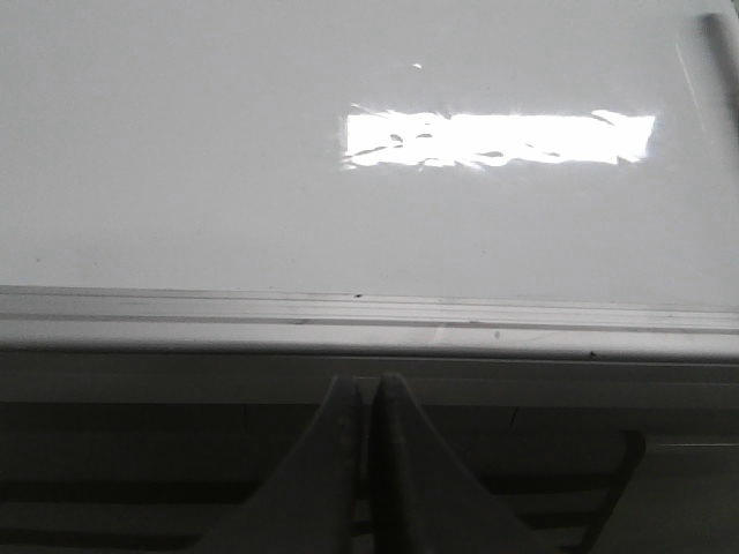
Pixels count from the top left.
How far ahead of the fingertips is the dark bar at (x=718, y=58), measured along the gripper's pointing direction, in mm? 166 millimeters
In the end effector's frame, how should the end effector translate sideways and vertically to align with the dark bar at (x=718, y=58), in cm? 16 centimeters to the right / 6 centimeters up
